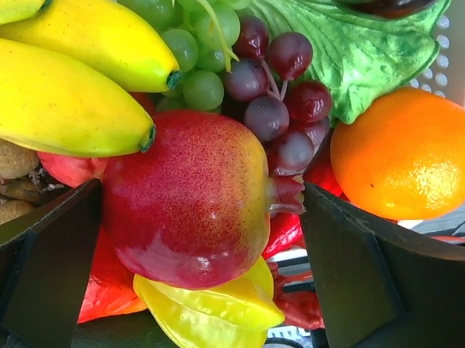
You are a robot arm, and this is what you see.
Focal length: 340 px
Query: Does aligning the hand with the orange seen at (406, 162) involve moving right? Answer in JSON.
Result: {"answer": true}
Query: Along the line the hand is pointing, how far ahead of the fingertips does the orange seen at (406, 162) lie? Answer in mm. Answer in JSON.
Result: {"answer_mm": 16}
